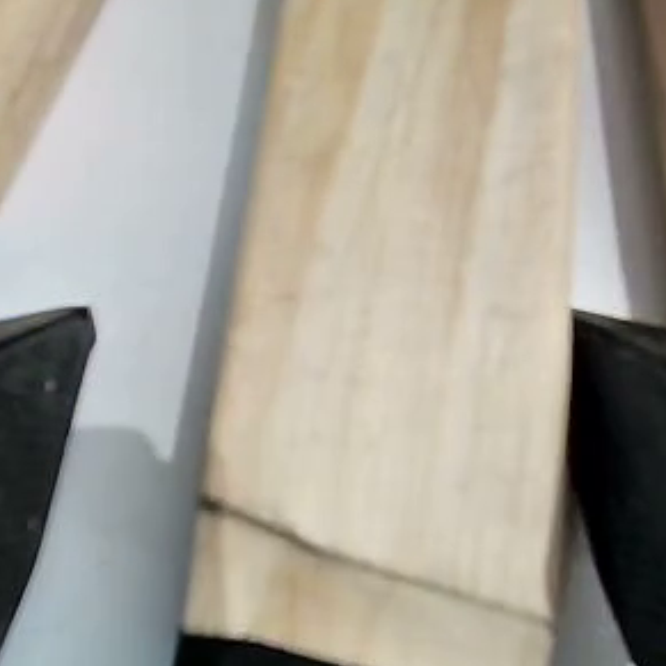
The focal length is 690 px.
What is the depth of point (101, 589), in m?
0.096
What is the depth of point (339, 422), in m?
0.079
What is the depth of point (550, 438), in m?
0.079
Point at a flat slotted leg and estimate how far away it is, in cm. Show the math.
Location: (413, 227)
Edge pixels: (241, 258), (568, 296)
Apparent size = sqrt((568 - 241)**2 + (296 - 258)**2) = 329 px
True size ~ 4.1 cm
Depth = focal length * true size / apparent size = 690 * 4.1 / 329 = 8.6 cm
